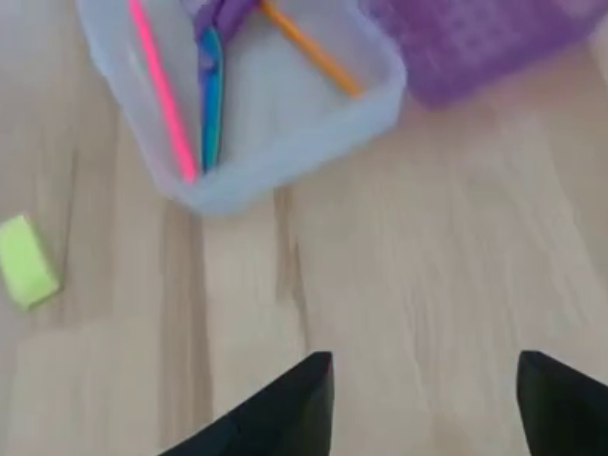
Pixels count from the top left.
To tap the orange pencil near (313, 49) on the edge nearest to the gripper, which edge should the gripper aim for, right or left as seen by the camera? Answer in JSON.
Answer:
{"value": "right"}
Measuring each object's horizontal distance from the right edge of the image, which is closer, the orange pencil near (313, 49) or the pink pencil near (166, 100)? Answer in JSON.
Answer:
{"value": "the orange pencil"}
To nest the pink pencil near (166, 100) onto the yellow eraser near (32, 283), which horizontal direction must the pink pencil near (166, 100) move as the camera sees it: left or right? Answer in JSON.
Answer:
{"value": "left"}
